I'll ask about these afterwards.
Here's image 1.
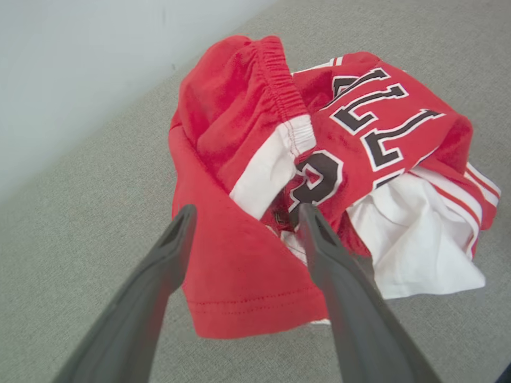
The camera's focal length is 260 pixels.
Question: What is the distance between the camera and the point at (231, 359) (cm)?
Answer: Around 20.6cm

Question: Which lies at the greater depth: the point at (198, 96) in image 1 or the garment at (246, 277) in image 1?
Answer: The point at (198, 96) in image 1

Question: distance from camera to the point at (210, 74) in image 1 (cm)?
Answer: Around 16.7cm

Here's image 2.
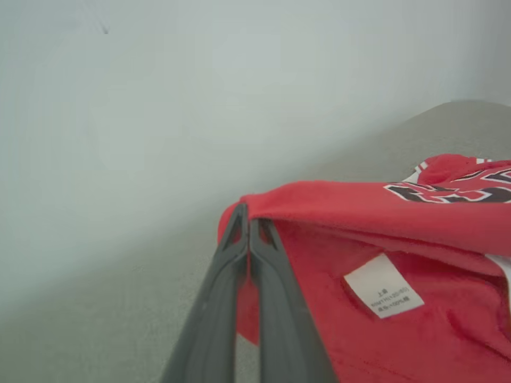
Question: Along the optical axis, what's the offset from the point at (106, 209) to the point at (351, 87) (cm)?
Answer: Around 10.6cm

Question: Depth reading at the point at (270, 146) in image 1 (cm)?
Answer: Around 14.5cm

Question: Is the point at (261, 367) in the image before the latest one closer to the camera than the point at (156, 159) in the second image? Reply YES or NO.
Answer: YES

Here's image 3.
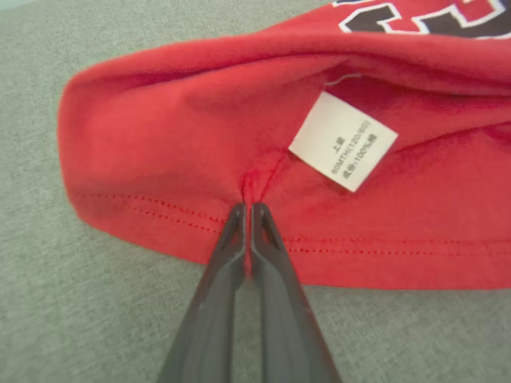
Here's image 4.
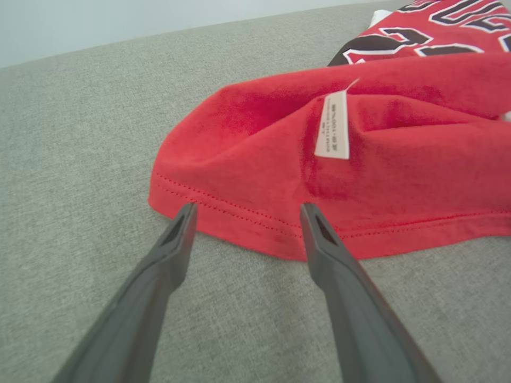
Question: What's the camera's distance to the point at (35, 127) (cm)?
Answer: Around 16.4cm

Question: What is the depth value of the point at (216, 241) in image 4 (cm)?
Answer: Around 12.9cm

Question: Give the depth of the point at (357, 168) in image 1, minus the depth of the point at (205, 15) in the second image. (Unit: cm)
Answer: -18.9cm

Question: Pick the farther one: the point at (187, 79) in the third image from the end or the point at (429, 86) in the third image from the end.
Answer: The point at (429, 86) in the third image from the end

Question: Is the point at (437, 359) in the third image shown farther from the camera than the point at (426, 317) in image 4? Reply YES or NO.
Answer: NO

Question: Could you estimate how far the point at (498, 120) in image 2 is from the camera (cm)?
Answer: Around 43.8cm

